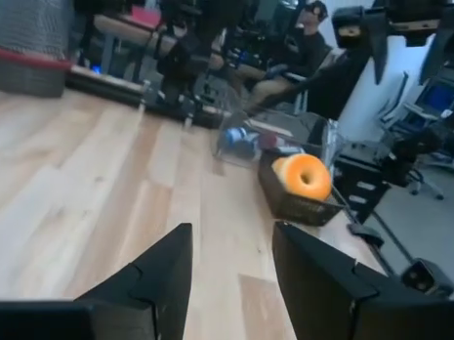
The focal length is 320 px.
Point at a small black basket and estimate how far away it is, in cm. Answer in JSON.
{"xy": [294, 208], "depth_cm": 47.3}
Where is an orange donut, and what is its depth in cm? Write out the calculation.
Pixel: (305, 172)
Endpoints: (279, 170), (330, 181)
Size in pixels = sqrt((330 - 279)^2 + (181 - 170)^2) = 52 px
Real size ≈ 8.0 cm
Depth = focal length * real size / size in pixels = 320 * 8.0 / 52 = 49.2 cm
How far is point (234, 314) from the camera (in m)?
0.305
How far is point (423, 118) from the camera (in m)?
4.034
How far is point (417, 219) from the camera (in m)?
2.929
